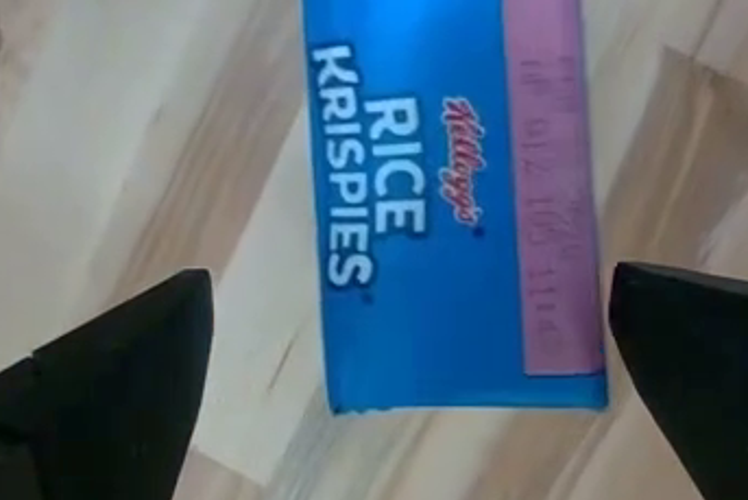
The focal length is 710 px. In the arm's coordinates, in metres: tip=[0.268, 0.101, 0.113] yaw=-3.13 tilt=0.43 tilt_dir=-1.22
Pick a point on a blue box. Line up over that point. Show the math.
Blue box: at (452, 153)
Going straight down, the gripper lands at: (409, 299)
Offset right in the picture ≈ 0.006 m
Offset up in the picture ≈ 0.021 m
Picture right, in the arm's axes = (cos(yaw), sin(yaw)) = (cos(-3.13), sin(-3.13)) = (-1.000, -0.012)
Picture up, in the arm's axes = (-sin(yaw), cos(yaw)) = (0.012, -1.000)
Move = offset right × picture right + offset up × picture up = 0.006 × (-1.000, -0.012) + 0.021 × (0.012, -1.000) = (-0.006, -0.021) m
New position = tip + move = (0.268, 0.101) + (-0.006, -0.021) = (0.262, 0.080) m
Distance to move = √((-0.006)² + (-0.021)²) = 0.022 m
Lined up already (within 0.02 m)? 0.022 ≥ 0.02, so no
